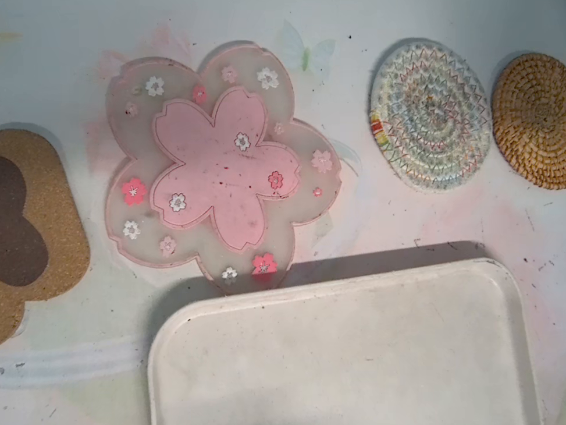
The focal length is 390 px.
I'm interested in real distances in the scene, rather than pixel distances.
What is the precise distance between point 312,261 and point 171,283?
0.093m

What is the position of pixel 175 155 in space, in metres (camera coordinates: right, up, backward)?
(-0.067, 0.032, -0.239)

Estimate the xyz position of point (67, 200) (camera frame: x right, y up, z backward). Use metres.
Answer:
(-0.123, 0.006, -0.213)

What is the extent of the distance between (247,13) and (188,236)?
0.146 meters

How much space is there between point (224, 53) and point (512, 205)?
0.249 meters

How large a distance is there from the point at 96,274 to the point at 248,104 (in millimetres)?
136

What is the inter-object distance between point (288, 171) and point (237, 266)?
0.223 feet

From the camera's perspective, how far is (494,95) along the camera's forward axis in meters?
0.334

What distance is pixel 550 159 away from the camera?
34.5cm

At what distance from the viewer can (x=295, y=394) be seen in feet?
0.799

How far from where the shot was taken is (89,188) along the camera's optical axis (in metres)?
0.219

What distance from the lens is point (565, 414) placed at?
0.323m

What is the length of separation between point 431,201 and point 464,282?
6.1 centimetres

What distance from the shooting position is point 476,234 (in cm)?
31.3

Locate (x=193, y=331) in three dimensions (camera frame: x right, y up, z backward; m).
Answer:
(-0.054, -0.067, -0.227)

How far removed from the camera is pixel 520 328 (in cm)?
30.5

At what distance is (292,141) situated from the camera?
0.267m

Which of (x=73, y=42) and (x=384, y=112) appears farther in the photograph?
(x=384, y=112)

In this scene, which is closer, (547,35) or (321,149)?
(321,149)

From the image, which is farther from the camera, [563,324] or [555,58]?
[555,58]

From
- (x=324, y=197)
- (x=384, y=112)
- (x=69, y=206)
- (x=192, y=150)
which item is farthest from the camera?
(x=384, y=112)

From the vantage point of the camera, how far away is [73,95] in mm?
223

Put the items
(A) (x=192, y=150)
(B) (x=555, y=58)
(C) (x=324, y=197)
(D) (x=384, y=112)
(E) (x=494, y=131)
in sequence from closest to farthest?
(A) (x=192, y=150) < (C) (x=324, y=197) < (D) (x=384, y=112) < (E) (x=494, y=131) < (B) (x=555, y=58)
